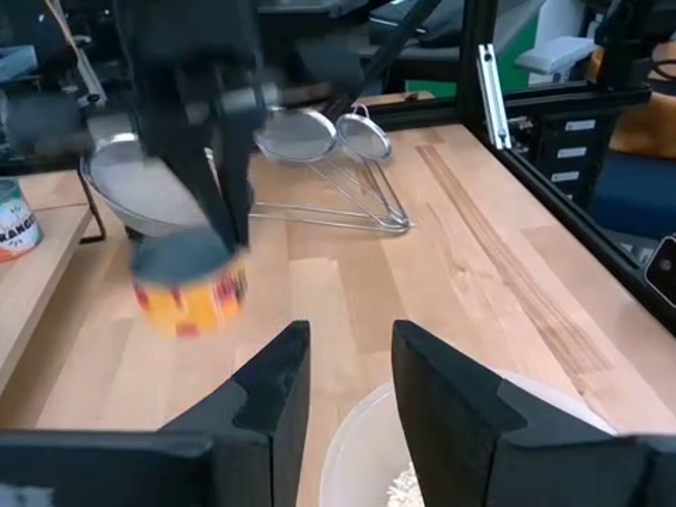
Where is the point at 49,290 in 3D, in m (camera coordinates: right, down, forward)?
(-0.246, 0.032, 0.371)

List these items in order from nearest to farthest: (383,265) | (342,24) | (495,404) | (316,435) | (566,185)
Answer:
1. (495,404)
2. (316,435)
3. (383,265)
4. (566,185)
5. (342,24)

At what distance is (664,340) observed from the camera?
35.0cm

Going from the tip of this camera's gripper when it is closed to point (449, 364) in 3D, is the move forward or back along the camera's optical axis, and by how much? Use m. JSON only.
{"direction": "back", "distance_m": 0.027}

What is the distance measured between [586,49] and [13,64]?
6.310 ft

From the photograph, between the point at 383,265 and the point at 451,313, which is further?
the point at 383,265

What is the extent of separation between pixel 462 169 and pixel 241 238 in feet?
1.356

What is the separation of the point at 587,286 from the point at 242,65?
1.106 feet

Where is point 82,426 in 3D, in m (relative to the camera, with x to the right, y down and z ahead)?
(-0.179, 0.121, 0.303)

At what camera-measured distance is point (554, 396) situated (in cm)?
27.7

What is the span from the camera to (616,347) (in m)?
0.346

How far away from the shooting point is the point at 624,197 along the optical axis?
106.9 cm

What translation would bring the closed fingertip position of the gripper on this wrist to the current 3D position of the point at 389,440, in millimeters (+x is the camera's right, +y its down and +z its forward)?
(27, 88, 154)

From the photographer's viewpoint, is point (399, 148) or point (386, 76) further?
point (386, 76)

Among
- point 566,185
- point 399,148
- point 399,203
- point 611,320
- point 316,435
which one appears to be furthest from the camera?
point 566,185

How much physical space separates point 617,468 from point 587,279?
0.417 meters

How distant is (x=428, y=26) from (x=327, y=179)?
0.463 meters

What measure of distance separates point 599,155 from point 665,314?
1.621 feet

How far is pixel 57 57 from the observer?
75.12 inches

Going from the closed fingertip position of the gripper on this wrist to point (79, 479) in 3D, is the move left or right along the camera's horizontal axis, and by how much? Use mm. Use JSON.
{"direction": "left", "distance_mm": 23}

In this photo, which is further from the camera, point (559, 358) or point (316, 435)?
point (559, 358)

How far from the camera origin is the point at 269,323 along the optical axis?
0.382 m

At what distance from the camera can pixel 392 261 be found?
0.445 meters

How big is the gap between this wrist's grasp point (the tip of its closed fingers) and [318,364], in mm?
243

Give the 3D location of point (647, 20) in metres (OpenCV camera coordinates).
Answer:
(0.435, -0.330, 0.674)

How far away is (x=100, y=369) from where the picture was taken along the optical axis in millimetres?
345

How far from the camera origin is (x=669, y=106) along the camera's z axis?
1.139m
